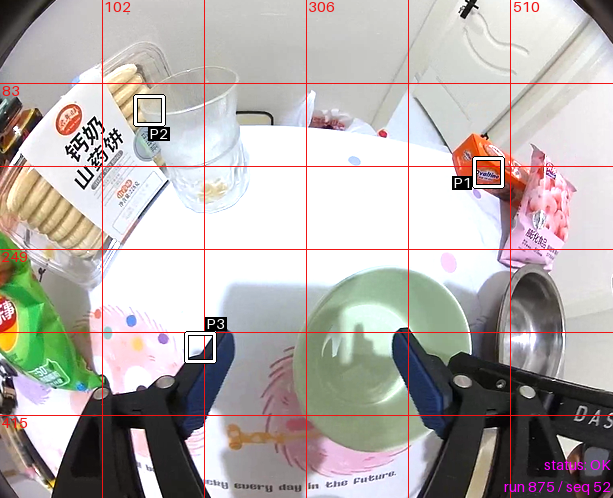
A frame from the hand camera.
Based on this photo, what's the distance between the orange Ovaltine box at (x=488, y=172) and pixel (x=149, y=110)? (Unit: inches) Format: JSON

{"value_in": 14.8}

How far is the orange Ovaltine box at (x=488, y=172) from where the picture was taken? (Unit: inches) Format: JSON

{"value_in": 10.2}

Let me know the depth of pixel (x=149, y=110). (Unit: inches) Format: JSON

{"value_in": 5.1}

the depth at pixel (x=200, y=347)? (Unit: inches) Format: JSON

{"value_in": 7.3}

